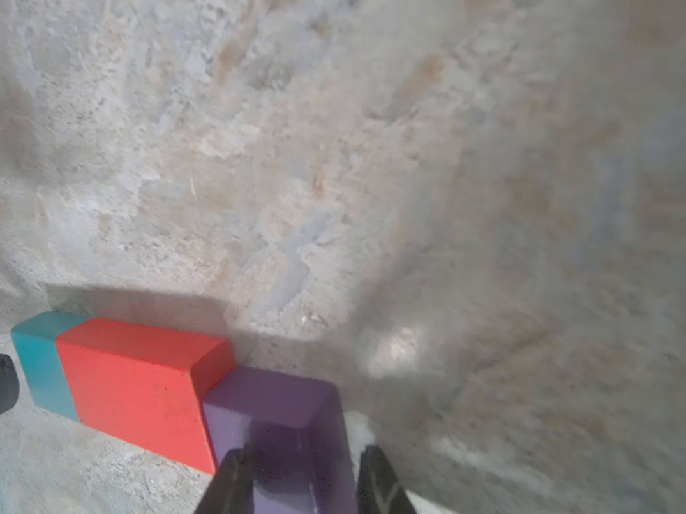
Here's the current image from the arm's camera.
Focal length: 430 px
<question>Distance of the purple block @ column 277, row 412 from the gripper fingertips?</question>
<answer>0.5 inches</answer>
